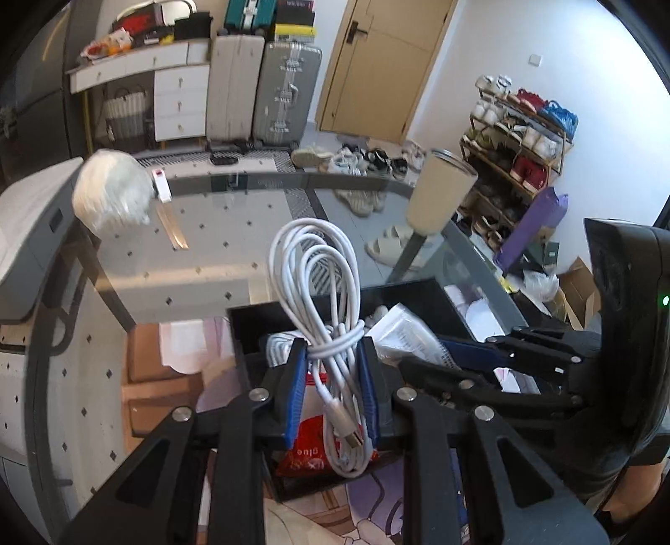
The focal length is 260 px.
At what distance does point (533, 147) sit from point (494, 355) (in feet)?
4.723

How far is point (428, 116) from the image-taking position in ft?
6.333

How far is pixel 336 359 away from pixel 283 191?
0.343m

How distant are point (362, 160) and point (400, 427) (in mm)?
1597

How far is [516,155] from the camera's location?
1.076 metres

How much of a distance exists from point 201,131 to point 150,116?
15.30 inches

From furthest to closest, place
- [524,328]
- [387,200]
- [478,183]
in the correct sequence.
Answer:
[478,183], [387,200], [524,328]

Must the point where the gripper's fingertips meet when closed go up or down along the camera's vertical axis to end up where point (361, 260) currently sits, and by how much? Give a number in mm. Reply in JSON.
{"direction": "up", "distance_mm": 58}

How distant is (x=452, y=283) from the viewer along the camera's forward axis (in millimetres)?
345

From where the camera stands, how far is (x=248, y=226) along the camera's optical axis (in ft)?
1.049

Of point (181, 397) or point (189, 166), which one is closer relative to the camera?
point (181, 397)

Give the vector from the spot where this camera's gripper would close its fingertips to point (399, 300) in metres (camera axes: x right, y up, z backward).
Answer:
(0.056, 0.016, -0.082)

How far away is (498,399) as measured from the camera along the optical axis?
88 mm

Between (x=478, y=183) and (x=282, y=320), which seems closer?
(x=282, y=320)

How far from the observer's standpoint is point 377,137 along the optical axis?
2158 mm

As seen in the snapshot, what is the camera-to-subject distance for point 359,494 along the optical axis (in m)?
0.148

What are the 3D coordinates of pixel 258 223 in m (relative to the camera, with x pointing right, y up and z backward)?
(-0.098, 0.073, -0.328)

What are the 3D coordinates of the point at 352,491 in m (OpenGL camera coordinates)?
(0.015, -0.165, -0.148)

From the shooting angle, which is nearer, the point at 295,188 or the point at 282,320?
the point at 282,320

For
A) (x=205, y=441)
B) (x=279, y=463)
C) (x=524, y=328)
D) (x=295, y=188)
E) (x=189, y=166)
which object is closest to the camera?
(x=205, y=441)

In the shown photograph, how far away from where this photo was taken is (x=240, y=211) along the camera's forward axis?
33.6 cm

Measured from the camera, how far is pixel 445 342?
15.6 centimetres

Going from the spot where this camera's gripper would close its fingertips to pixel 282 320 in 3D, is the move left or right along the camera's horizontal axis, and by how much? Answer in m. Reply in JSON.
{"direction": "left", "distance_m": 0.035}

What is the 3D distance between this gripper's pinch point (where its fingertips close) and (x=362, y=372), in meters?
0.036

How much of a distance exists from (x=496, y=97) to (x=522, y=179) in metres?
0.557

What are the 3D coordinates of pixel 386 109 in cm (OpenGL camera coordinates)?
(48.1, 152.2, -192.2)

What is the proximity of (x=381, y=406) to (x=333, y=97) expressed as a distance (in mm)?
2249
